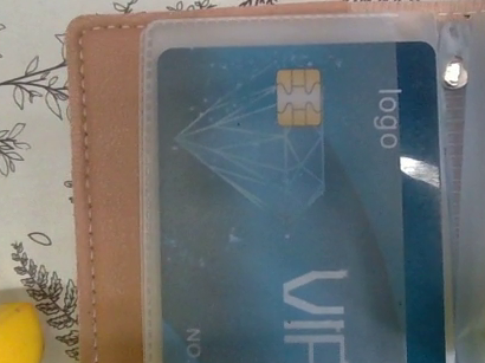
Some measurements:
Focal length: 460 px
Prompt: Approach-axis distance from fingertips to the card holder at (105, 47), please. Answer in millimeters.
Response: 31 millimeters from the fingertips.

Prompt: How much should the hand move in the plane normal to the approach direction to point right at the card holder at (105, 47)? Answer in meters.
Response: You'd move 0.036 meters to the left and 0.048 meters up.

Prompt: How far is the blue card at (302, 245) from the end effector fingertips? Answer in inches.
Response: I'd put it at 0.7 inches.

